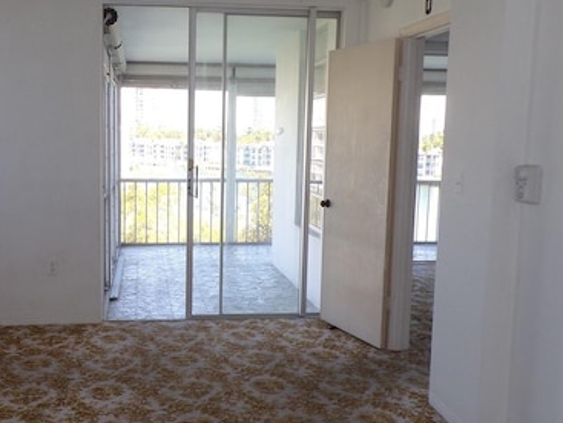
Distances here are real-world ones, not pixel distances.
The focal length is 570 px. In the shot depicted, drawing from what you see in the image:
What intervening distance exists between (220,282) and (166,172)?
2.94m

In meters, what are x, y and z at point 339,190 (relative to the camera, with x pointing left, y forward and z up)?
(-0.42, 4.42, 0.16)

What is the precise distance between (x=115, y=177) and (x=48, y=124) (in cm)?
202

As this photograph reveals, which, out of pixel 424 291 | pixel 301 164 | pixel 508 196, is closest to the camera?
pixel 508 196

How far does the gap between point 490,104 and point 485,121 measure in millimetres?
80

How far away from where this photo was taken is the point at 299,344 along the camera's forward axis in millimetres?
4193

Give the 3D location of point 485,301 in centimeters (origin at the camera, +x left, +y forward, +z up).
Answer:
(-94, 284, -42)

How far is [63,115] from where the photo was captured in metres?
4.18

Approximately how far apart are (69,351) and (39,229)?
1022 millimetres

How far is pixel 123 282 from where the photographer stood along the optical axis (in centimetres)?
568

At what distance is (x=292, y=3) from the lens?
4446mm

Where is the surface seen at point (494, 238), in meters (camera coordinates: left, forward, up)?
(-0.97, 2.81, -0.12)

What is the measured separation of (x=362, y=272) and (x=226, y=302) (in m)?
1.18

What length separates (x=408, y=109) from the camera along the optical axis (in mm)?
3970

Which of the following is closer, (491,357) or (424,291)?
(491,357)

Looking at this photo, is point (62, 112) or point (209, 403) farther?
point (62, 112)

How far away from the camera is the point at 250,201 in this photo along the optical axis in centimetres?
476

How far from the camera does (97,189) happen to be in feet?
14.1

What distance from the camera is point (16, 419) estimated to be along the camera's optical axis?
284cm

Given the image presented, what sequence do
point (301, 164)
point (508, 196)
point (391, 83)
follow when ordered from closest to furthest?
point (508, 196) → point (391, 83) → point (301, 164)

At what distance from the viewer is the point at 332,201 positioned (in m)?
4.51

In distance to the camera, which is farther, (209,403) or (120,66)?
(120,66)

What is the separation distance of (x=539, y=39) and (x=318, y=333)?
2.57 meters
